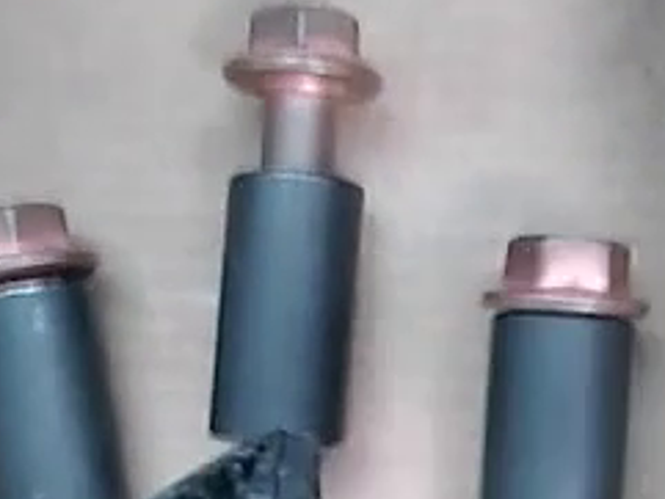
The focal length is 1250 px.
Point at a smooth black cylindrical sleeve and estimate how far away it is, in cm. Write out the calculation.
Pixel: (561, 368)
Endpoints: (483, 453), (624, 462)
Size in the image = √((624 - 483)² + (462 - 453)²) = 141 px
Actual size ≈ 1.7 cm
Distance = focal length · actual size / size in the image = 1250 · 1.7 / 141 = 15.1 cm
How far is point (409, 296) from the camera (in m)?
0.166
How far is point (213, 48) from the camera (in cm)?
17.3
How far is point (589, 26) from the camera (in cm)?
16.5
